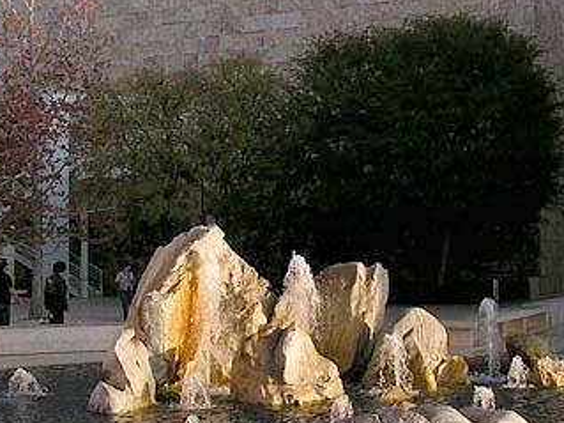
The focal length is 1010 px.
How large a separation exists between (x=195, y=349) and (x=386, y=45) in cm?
2017

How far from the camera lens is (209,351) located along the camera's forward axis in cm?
1276

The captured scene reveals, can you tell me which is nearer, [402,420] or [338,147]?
[402,420]

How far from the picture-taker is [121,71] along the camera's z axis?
4394 centimetres

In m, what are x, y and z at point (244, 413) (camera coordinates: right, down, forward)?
(-0.40, 2.18, 10.94)

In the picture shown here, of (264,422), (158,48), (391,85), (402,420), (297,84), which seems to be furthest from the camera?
(158,48)

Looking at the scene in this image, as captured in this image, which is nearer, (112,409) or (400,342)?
(112,409)

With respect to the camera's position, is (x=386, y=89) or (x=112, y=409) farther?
(x=386, y=89)

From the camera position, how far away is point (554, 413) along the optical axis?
10.7m

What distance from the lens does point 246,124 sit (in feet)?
111

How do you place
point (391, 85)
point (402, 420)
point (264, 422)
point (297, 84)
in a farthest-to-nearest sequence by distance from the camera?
1. point (297, 84)
2. point (391, 85)
3. point (264, 422)
4. point (402, 420)

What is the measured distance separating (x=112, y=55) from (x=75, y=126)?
55.7ft

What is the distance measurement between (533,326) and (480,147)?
307 inches

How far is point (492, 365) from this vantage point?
15.1 meters

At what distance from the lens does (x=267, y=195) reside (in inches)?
1264

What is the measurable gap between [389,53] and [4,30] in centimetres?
1138

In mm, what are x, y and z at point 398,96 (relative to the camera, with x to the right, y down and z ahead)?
(3452, -3399, 29761)

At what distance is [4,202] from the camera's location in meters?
26.7

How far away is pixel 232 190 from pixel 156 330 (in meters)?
21.5

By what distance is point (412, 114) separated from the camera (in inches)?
1157

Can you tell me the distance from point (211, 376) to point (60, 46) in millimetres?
18318

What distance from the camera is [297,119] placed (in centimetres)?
3165

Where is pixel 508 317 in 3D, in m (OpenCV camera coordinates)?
(4.70, 2.20, 20.87)
